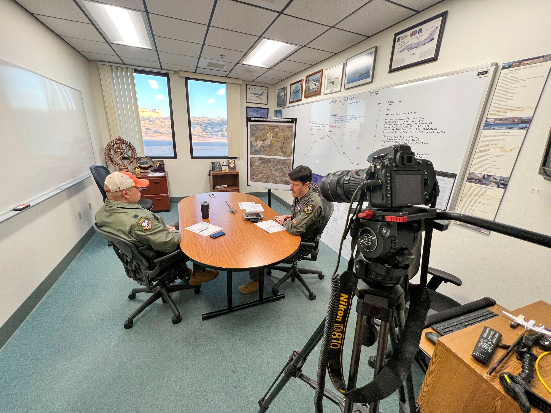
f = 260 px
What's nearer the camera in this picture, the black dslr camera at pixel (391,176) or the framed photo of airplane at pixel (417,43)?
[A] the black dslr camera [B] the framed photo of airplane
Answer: A
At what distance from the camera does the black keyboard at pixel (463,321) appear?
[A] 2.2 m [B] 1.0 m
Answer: B
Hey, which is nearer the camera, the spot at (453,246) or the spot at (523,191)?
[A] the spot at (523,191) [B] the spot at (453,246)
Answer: A
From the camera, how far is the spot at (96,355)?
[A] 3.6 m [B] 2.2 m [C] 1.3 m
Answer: C
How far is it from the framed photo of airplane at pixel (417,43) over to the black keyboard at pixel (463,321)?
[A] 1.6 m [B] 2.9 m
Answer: A
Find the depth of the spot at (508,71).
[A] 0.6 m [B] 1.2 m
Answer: B
